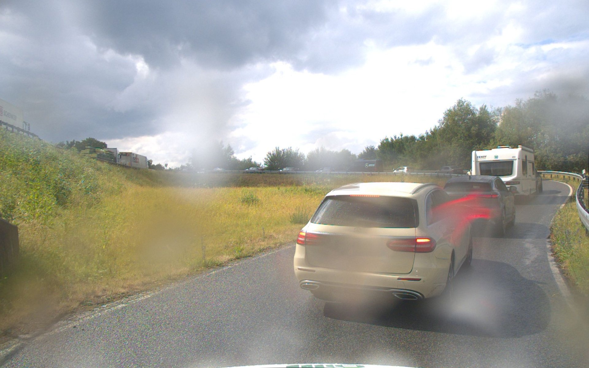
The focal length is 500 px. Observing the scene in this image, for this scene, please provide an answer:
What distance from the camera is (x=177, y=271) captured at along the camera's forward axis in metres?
8.06

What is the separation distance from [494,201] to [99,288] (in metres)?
9.58

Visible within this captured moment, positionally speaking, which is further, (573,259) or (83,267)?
(83,267)

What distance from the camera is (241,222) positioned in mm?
16922

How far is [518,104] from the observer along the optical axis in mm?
72442

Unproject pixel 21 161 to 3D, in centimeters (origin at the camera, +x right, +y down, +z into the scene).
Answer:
(-1044, -71, 1857)

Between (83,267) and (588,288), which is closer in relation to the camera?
(588,288)

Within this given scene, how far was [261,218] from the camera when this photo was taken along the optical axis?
60.6ft

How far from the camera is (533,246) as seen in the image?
10.8 metres

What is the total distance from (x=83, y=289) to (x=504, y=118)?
7561 cm

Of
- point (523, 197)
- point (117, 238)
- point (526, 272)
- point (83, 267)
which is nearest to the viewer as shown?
point (526, 272)

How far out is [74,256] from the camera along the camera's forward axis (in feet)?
30.8

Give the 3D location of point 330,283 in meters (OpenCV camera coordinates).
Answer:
(0.35, 1.09, 5.49)

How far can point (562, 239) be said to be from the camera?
10590 mm

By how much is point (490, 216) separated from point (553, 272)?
4.54 m

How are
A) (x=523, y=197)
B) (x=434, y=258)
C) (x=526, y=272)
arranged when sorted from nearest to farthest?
(x=434, y=258) → (x=526, y=272) → (x=523, y=197)

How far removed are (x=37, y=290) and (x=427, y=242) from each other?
17.6 ft

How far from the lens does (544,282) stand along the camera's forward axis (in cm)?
733

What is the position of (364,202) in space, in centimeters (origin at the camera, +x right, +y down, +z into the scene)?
(73, 23, 555)

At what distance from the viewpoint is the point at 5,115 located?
43851mm

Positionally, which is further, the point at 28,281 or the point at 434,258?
the point at 28,281

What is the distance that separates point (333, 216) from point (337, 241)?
33cm

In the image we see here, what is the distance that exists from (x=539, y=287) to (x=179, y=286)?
5168mm
